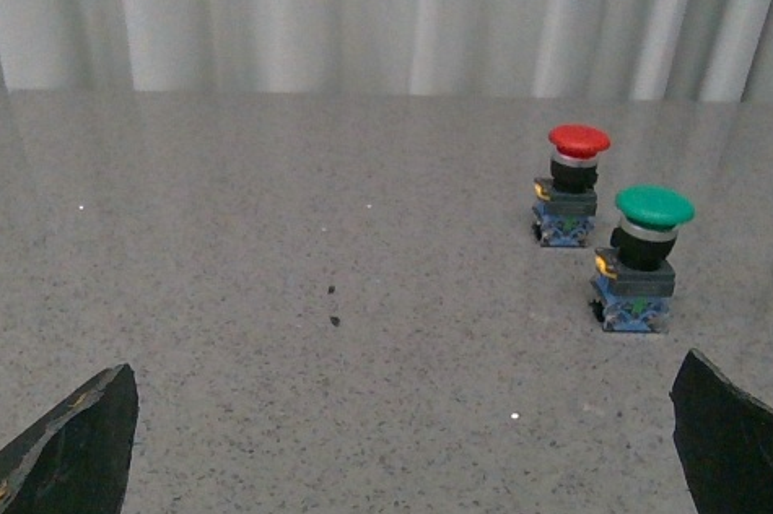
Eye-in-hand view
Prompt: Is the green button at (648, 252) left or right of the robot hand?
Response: right

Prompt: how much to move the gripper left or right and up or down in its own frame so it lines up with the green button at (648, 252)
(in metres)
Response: 0.15 m to the right, 0.10 m down

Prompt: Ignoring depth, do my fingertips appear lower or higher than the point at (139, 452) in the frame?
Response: higher

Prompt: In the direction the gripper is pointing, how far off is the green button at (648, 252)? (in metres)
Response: 0.21 m

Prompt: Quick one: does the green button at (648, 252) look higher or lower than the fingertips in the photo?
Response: higher

